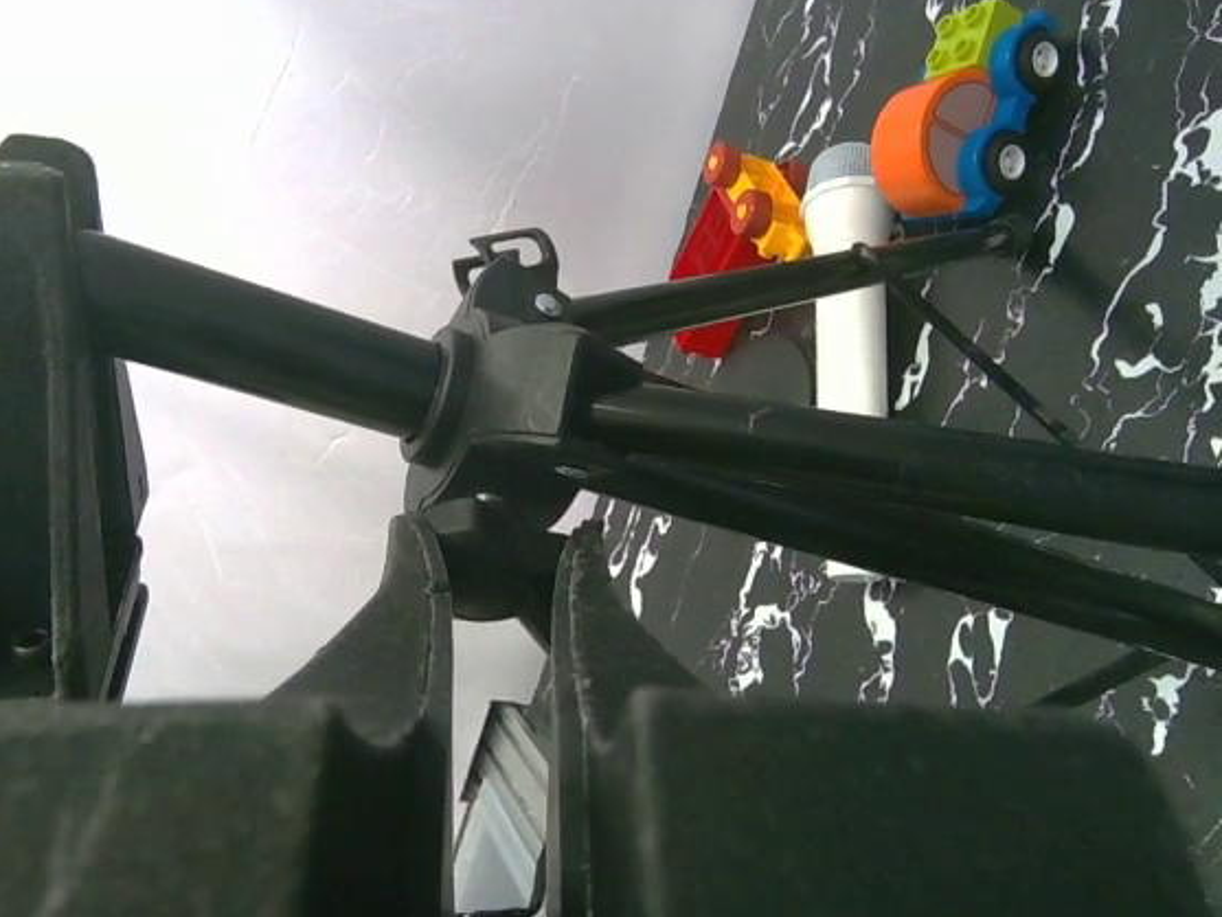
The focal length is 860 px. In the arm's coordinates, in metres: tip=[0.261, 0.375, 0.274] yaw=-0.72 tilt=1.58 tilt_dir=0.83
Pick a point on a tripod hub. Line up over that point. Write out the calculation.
Tripod hub: at (521, 393)
Going straight down, the gripper lands at: (512, 550)
Offset right in the picture ≈ 0.019 m
Offset up in the picture ≈ 0.018 m
Picture right, in the arm's axes = (cos(yaw), sin(yaw)) = (cos(-0.72), sin(-0.72)) = (0.752, -0.659)
Picture up, in the arm's axes = (-sin(yaw), cos(yaw)) = (0.659, 0.752)
Move = offset right × picture right + offset up × picture up = 0.019 × (0.752, -0.659) + 0.018 × (0.659, 0.752) = (0.026, 0.001) m
Goal = tip + move = (0.261, 0.375) + (0.026, 0.001) = (0.287, 0.376) m
Length of the move = √(0.026² + 0.001²) = 0.026 m
Lined up before the move (within 0.02 m)? 0.026 ≥ 0.02, so no
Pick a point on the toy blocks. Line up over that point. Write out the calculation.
Toy blocks: at (970, 110)
Going straight down, the gripper lands at: (512, 550)
Offset right in the picture ≈ 0.030 m
Offset up in the picture ≈ 0.286 m
Picture right, in the arm's axes = (cos(yaw), sin(yaw)) = (cos(-0.72), sin(-0.72)) = (0.752, -0.659)
Picture up, in the arm's axes = (-sin(yaw), cos(yaw)) = (0.659, 0.752)
Move = offset right × picture right + offset up × picture up = 0.030 × (0.752, -0.659) + 0.286 × (0.659, 0.752) = (0.211, 0.195) m
Goal = tip + move = (0.261, 0.375) + (0.211, 0.195) = (0.472, 0.570) m
Length of the move = √(0.211² + 0.195²) = 0.287 m
Lined up before the move (within 0.02 m)? 0.287 ≥ 0.02, so no
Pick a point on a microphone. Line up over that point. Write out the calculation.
Microphone: at (852, 356)
Going straight down, the gripper lands at: (512, 550)
Offset right in the picture ≈ -0.079 m (measured parallel to the ground, though from here the point appears right of the landing spot)
Offset up in the picture ≈ 0.233 m
Picture right, in the arm's axes = (cos(yaw), sin(yaw)) = (cos(-0.72), sin(-0.72)) = (0.752, -0.659)
Picture up, in the arm's axes = (-sin(yaw), cos(yaw)) = (0.659, 0.752)
Move = offset right × picture right + offset up × picture up = -0.079 × (0.752, -0.659) + 0.233 × (0.659, 0.752) = (0.094, 0.227) m
Goal = tip + move = (0.261, 0.375) + (0.094, 0.227) = (0.355, 0.602) m
Length of the move = √(0.094² + 0.227²) = 0.246 m
Lined up before the move (within 0.02 m)? 0.246 ≥ 0.02, so no
